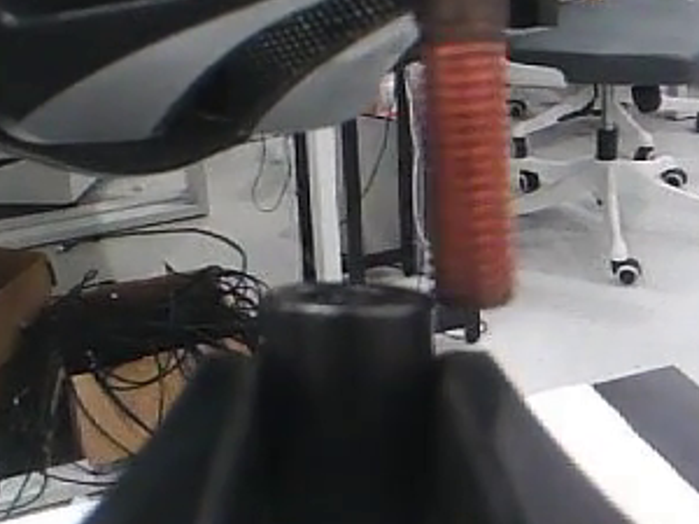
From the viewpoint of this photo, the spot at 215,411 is 104 mm away.
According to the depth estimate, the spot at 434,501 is 113 mm from the camera.
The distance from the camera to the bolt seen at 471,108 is 105 mm.
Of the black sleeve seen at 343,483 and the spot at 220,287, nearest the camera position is the black sleeve seen at 343,483.
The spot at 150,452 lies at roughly 96 mm from the camera.
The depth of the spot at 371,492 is 109 mm.
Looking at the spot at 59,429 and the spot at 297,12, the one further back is the spot at 59,429.
